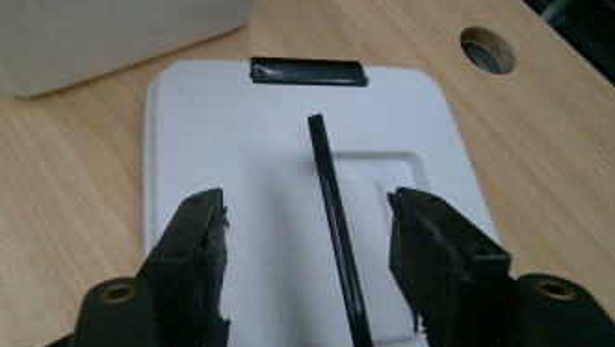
> camera to the black clip @ [309, 71] distance pls
Answer in centimetres.
23.5 centimeters
> Which lies at a shorter distance from the camera: the surface at [313, 269] or the surface at [222, 45]?
the surface at [313, 269]
> By how much does the camera's distance to the surface at [536, 117] exceed its distance to the surface at [51, 182] in centimetres?
12.6 centimeters
> How far into the scene is the surface at [130, 119], counting from the camera in centimetres?
22.1 centimeters
> What's the distance from my viewpoint to the surface at [597, 45] in centimetres?
158.0 centimeters
> How far back from the lens is the surface at [80, 334] in centimetres?
5.6 centimeters
